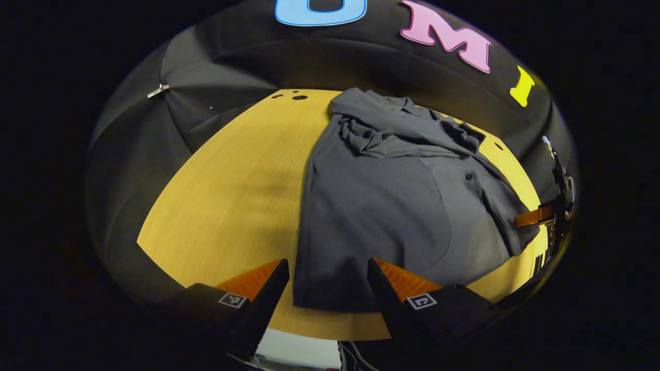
pixel (392, 131) depth from viewpoint: 260 millimeters.
line length the yellow table at (221, 196) to the grey polo shirt at (381, 206): 227 millimeters.
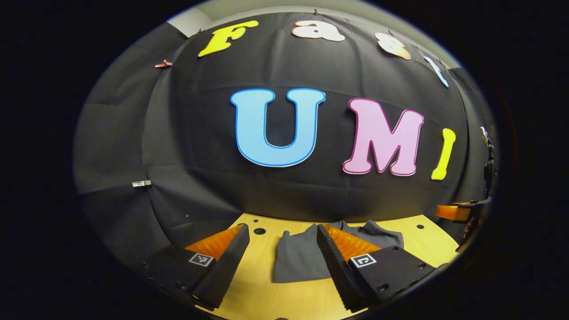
the dark grey collared garment at (297, 257) depth from viewpoint: 383 millimeters.
line length the dark grey collared garment at (297, 257) to pixel (299, 72): 727 millimeters.
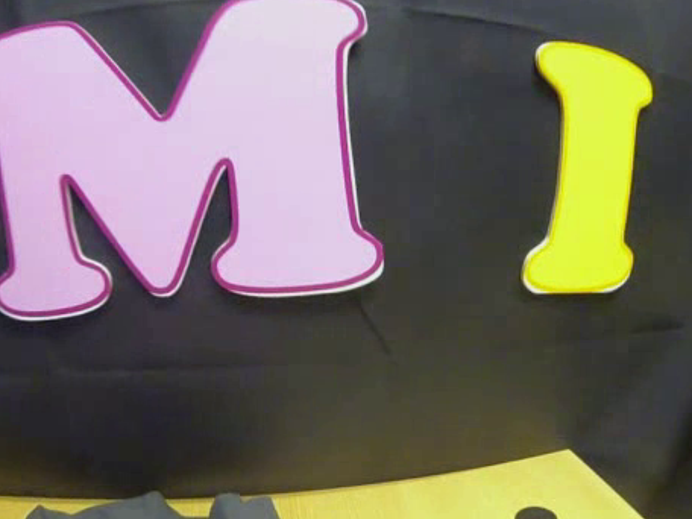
pixel (457, 431) depth from viewpoint: 566 millimeters.
line length pixel (129, 163) to pixel (293, 319): 219 millimeters.
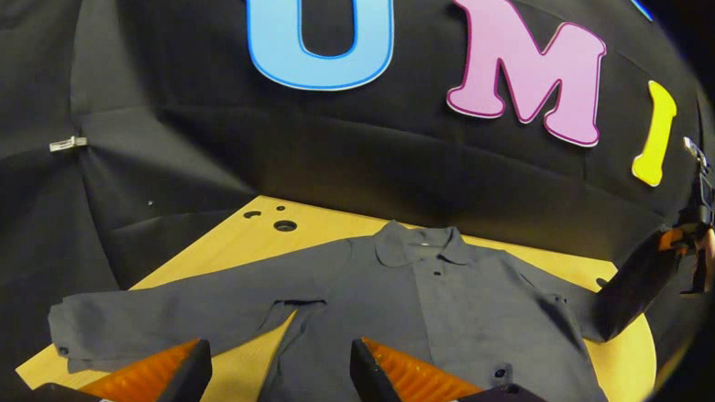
pixel (291, 69) depth from viewpoint: 519 millimeters.
line length pixel (291, 69) to the grey garment at (431, 309): 551 millimeters.
